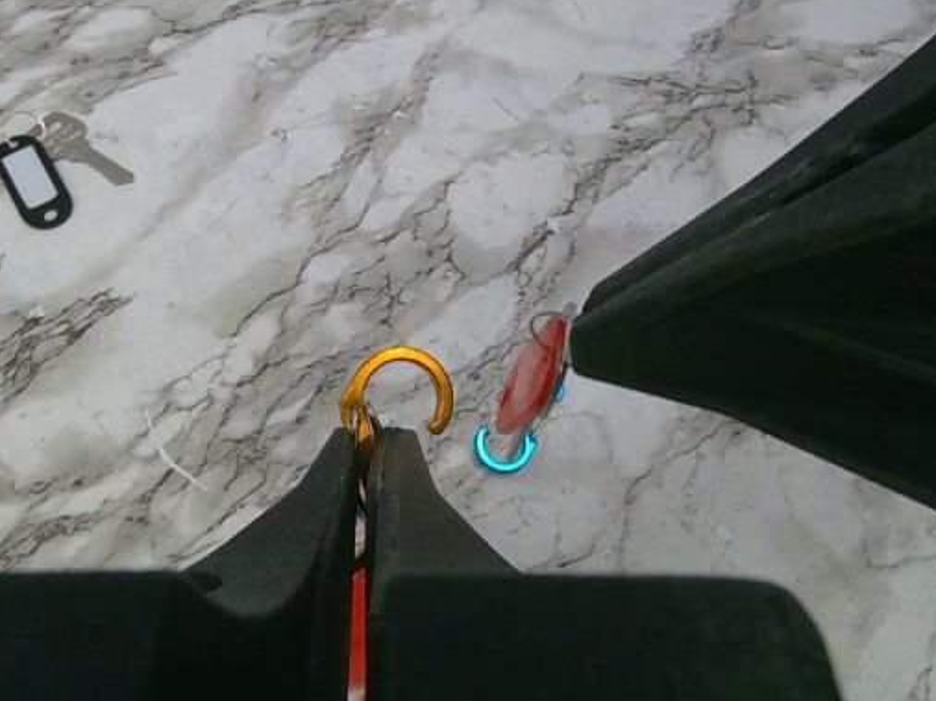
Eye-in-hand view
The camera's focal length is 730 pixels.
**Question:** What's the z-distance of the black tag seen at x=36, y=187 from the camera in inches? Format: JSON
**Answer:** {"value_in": 12}

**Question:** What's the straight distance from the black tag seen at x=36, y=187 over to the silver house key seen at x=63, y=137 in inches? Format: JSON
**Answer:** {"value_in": 1}

